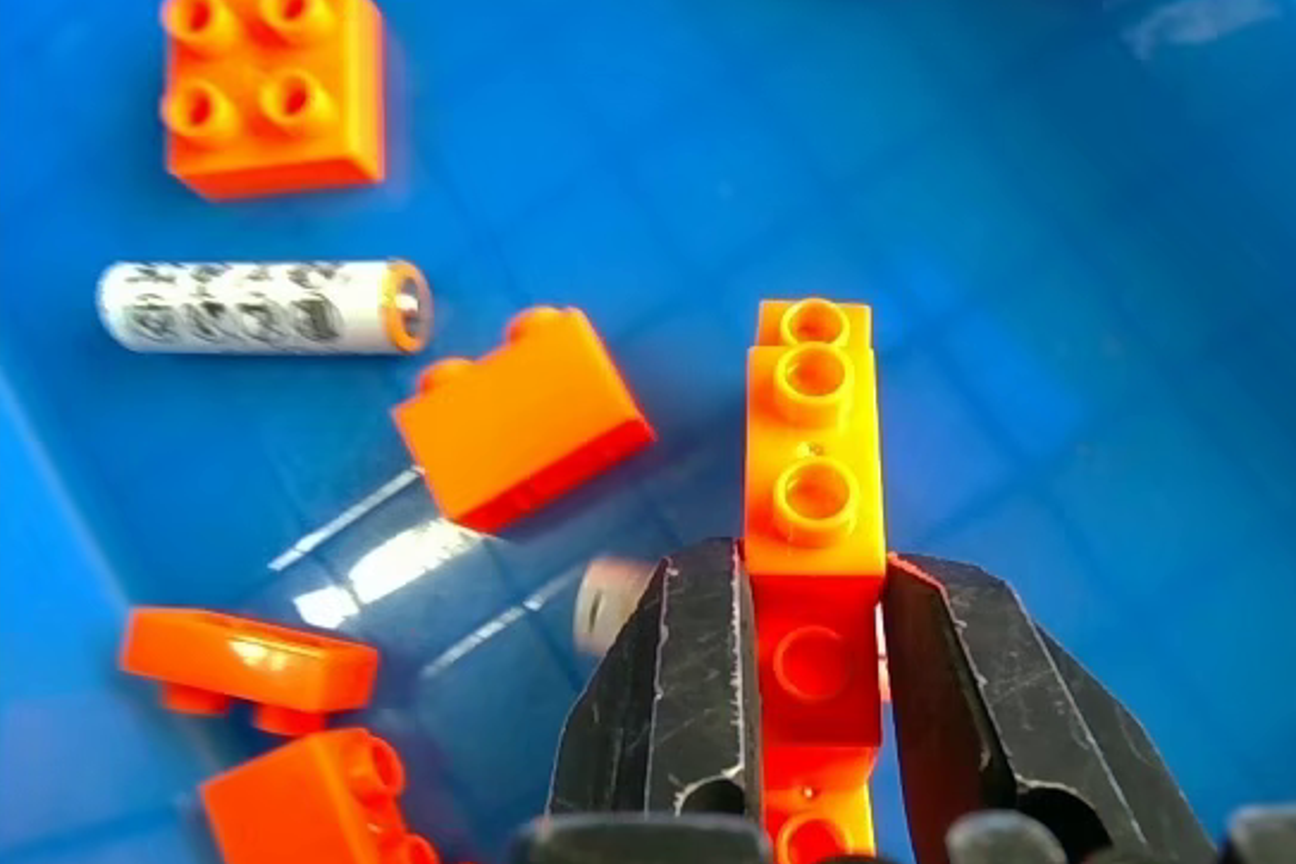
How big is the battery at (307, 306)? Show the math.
True span ≈ 4.8 cm
Edges: (99, 306), (430, 306)
Apparent span = 430 − 99 = 331 px
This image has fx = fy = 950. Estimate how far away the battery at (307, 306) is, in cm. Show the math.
Distance = focal length × true span / apparent span = 950 × 4.8 / 331 = 13.8 cm
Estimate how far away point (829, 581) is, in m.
0.109
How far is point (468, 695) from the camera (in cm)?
14.0
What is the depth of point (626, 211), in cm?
14.9
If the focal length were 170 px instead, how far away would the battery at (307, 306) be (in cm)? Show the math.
Distance = focal length × true span / apparent span = 170 × 4.8 / 331 = 2.5 cm
